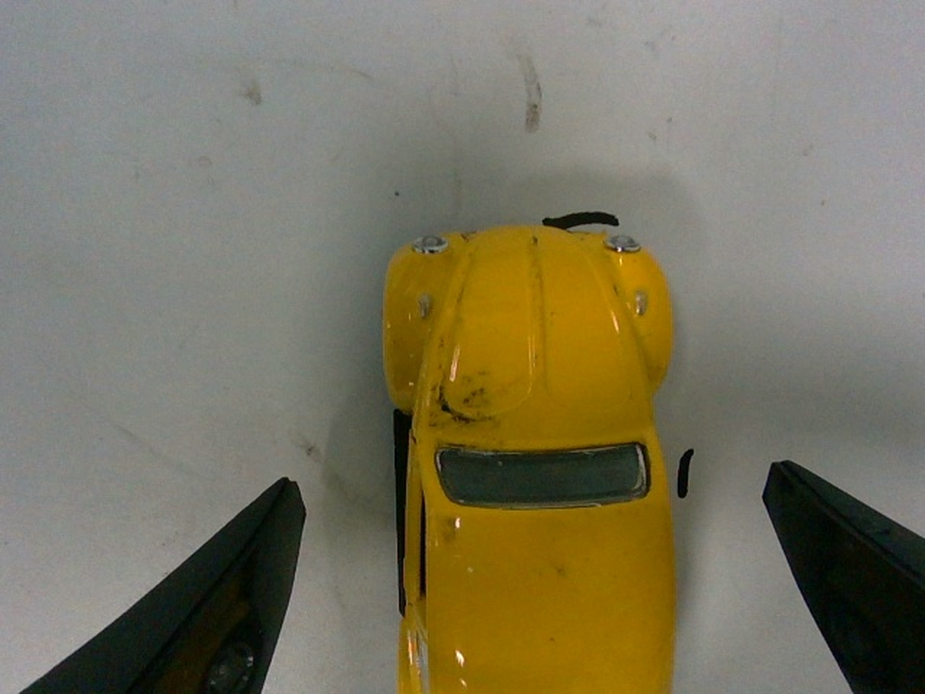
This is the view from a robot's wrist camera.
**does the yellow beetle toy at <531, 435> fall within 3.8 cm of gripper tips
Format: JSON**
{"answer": true}

